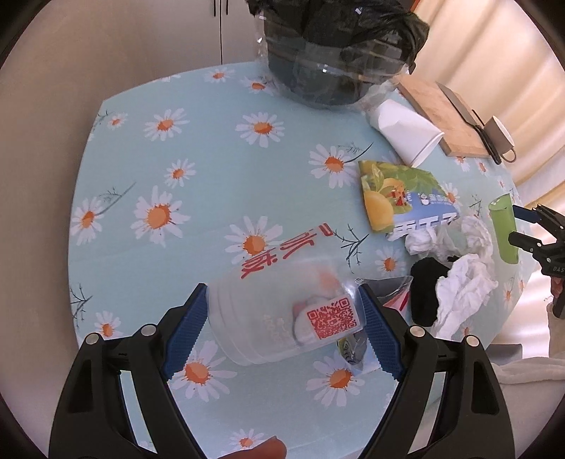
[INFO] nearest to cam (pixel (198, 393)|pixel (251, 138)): Pixel (198, 393)
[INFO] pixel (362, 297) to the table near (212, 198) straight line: 0.168 meters
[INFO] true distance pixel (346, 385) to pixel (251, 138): 0.285 meters
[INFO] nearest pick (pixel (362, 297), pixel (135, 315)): Pixel (362, 297)
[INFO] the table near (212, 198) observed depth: 0.208 meters
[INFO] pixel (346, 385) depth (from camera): 0.163 meters
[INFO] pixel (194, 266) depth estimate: 0.184 meters
